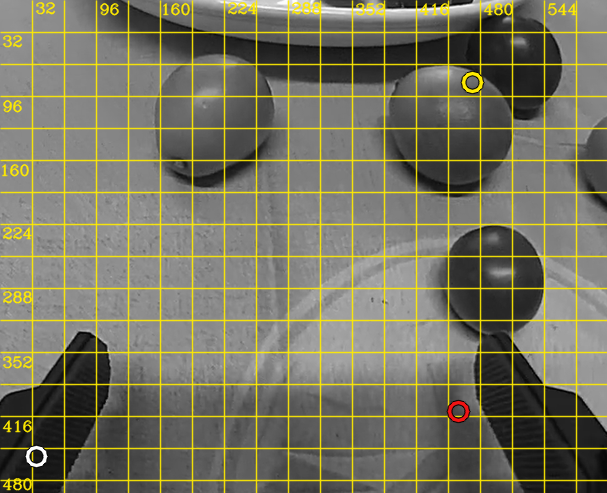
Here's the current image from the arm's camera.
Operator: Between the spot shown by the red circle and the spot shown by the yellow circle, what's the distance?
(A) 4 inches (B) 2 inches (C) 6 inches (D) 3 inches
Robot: (A)
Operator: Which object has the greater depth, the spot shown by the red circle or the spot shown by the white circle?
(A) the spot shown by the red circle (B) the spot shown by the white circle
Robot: (A)
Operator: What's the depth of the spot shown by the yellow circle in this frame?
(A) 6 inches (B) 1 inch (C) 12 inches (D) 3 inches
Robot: (A)
